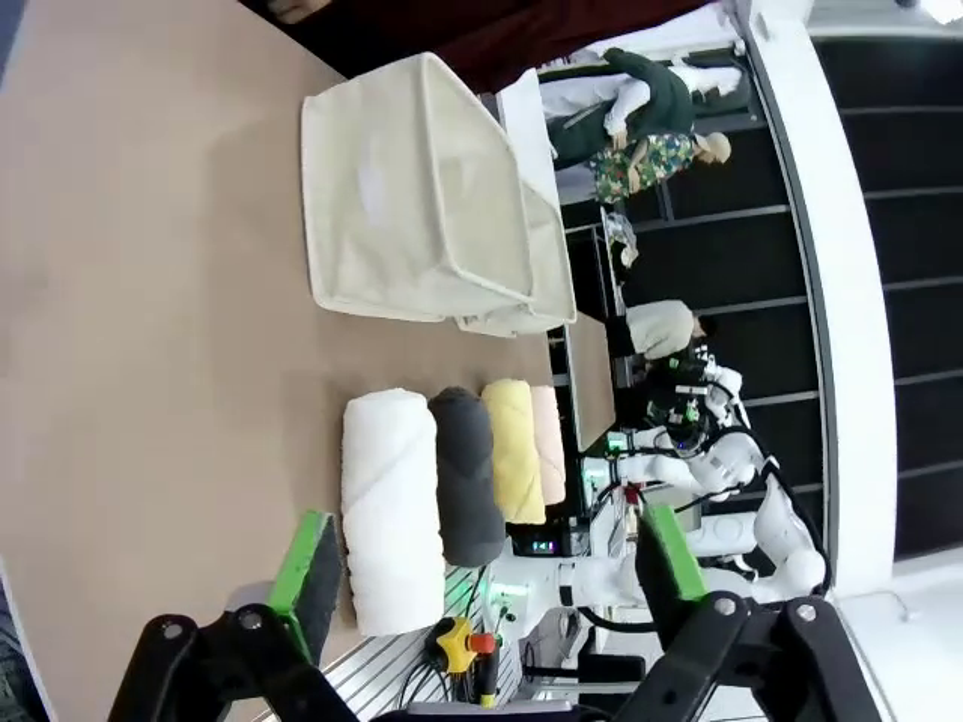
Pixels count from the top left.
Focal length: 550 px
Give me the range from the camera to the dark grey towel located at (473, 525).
59.6 centimeters.
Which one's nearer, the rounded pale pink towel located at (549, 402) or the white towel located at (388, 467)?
The white towel.
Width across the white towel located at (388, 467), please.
8.2 centimeters.
